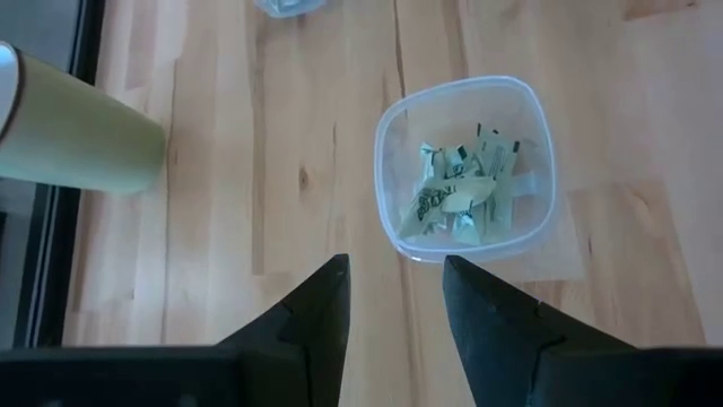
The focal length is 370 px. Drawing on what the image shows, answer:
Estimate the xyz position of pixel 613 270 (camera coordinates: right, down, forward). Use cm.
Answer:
(12.9, 3.3, 18.8)

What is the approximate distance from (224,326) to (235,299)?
23 millimetres

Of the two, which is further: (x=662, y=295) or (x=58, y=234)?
(x=58, y=234)

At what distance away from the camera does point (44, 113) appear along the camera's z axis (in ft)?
0.822

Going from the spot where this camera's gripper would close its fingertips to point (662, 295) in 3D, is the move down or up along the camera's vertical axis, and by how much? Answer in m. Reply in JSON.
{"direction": "down", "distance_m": 0.024}

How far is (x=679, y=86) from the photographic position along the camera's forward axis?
0.191 metres

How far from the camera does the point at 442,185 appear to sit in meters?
0.192

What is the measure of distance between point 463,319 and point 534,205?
0.469 feet

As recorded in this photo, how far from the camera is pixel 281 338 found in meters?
0.060

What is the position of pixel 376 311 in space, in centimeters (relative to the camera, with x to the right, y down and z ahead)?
(0.8, 6.7, 23.4)

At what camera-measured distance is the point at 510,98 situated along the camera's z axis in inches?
8.89

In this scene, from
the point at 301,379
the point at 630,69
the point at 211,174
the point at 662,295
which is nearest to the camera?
the point at 301,379

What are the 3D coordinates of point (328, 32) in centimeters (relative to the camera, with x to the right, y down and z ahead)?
(-3.0, -14.1, 29.4)

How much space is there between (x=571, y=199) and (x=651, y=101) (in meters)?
0.067

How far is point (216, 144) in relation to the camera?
0.320 m

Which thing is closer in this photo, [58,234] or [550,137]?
[550,137]

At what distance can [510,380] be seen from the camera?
68 mm

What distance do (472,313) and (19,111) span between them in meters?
0.306

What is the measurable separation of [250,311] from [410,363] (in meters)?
0.126

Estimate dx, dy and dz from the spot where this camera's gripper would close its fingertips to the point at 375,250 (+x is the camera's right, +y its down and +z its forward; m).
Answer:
(-0.003, 0.010, 0.133)

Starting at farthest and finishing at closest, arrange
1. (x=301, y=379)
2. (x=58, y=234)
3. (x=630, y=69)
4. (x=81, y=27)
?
1. (x=81, y=27)
2. (x=58, y=234)
3. (x=630, y=69)
4. (x=301, y=379)

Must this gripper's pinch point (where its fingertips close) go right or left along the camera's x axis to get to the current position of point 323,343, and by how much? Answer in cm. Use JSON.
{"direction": "left", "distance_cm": 1.8}

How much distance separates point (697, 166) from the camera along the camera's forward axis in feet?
0.596

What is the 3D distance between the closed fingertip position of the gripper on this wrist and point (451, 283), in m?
0.017

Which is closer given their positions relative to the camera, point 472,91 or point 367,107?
point 472,91

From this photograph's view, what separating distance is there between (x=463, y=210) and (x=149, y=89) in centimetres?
35.3

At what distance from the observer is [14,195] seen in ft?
1.338
